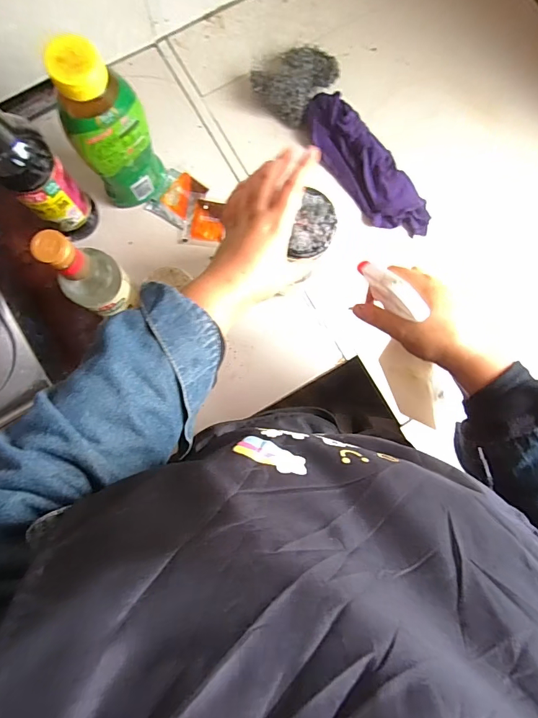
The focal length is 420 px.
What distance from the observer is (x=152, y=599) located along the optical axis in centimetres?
14.9

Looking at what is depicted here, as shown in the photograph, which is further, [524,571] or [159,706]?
[524,571]

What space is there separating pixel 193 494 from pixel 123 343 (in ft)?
0.529

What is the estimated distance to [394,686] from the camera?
5.25 inches

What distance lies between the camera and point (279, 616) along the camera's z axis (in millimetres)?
148

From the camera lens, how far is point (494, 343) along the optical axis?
29.00 inches

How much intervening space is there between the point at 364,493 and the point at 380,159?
548 millimetres

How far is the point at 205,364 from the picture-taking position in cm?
34.0

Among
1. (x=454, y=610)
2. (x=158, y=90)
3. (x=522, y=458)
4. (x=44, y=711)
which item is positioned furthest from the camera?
(x=158, y=90)

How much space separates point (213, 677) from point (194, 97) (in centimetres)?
72.7

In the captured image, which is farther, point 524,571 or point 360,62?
point 360,62

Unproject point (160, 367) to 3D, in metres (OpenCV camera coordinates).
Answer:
(-0.082, 0.007, 0.315)

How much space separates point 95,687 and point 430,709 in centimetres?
10.4

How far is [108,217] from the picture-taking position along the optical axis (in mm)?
615

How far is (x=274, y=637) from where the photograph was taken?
0.470 ft

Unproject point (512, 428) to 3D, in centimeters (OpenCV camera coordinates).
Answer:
(19.7, 5.6, 33.7)

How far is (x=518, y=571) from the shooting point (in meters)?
0.195

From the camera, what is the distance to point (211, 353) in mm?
342

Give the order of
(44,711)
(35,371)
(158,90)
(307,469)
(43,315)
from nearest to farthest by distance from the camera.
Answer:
(44,711) → (307,469) → (35,371) → (43,315) → (158,90)

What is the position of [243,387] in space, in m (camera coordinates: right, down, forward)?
(-0.037, 0.041, 0.605)

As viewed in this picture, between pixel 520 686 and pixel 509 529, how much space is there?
7.8cm

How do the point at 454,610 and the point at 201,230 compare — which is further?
the point at 201,230

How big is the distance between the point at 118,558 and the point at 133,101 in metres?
0.493
